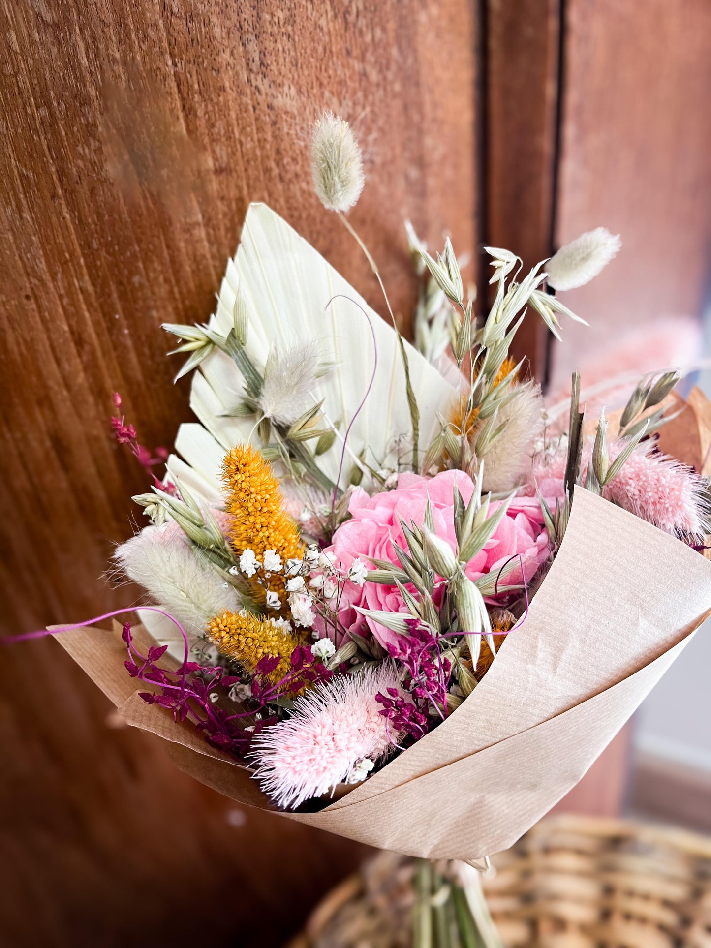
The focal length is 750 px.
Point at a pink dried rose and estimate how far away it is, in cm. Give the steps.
Pixel: (412, 510)
Edges: (336, 563), (540, 514)
Size in pixels = √((540 − 336)² + (563 − 514)²) = 210 px
Actual size ≈ 5.5 cm
Distance from the camera = focal length × actual size / size in pixels = 750 × 5.5 / 210 = 19.6 cm
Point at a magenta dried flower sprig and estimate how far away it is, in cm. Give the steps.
Pixel: (192, 696)
Edges: (121, 637), (250, 741)
Size in pixels = √((250 − 121)² + (741 − 637)²) = 166 px
Actual size ≈ 4.3 cm
Distance from the camera = focal length × actual size / size in pixels = 750 × 4.3 / 166 = 19.4 cm
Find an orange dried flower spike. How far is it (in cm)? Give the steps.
Pixel: (258, 513)
Edges: (237, 444), (283, 602)
Size in pixels = √((283 − 237)² + (602 − 444)²) = 165 px
Actual size ≈ 4.2 cm
Distance from the camera = focal length × actual size / size in pixels = 750 × 4.2 / 165 = 19.1 cm
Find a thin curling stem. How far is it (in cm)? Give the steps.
Pixel: (399, 337)
Edges: (338, 210), (416, 470)
Size in pixels = √((416 − 338)² + (470 − 210)²) = 271 px
Actual size ≈ 8.1 cm
Distance from the camera = focal length × actual size / size in pixels = 750 × 8.1 / 271 = 22.4 cm
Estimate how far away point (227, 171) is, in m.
0.242
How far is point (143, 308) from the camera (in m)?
0.248
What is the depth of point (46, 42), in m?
0.206
